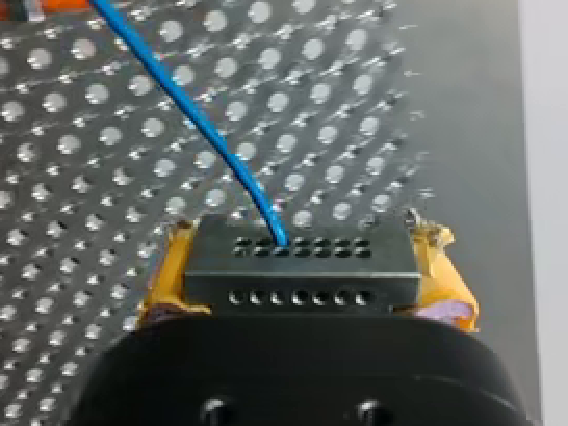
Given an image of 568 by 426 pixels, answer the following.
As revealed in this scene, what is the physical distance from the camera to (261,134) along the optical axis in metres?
0.321

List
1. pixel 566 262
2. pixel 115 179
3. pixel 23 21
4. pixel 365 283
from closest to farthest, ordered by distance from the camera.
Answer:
pixel 365 283 < pixel 23 21 < pixel 115 179 < pixel 566 262

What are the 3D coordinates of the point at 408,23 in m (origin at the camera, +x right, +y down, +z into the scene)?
(0.060, -0.091, 0.302)

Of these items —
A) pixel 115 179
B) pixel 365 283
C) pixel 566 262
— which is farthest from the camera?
pixel 566 262

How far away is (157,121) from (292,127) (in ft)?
0.220

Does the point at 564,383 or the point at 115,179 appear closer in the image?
the point at 115,179

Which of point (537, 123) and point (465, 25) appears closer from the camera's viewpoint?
point (465, 25)

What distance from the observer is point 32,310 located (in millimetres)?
338

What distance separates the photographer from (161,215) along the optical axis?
12.90 inches

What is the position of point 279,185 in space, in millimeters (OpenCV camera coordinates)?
(-2, -14, 331)

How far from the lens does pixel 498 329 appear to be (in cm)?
36.3

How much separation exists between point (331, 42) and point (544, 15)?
0.356ft

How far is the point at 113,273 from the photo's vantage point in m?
0.338

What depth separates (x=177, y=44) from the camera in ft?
1.000

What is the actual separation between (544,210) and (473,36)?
113 millimetres

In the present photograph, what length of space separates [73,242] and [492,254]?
0.225 metres

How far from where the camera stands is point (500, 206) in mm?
335

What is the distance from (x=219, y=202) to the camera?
0.325 m

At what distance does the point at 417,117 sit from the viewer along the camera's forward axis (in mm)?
318

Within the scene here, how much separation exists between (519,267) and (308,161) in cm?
13.4

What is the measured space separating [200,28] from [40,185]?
111 mm

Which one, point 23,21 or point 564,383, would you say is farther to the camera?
point 564,383

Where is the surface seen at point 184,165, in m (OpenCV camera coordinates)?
(-0.051, -0.024, 0.322)
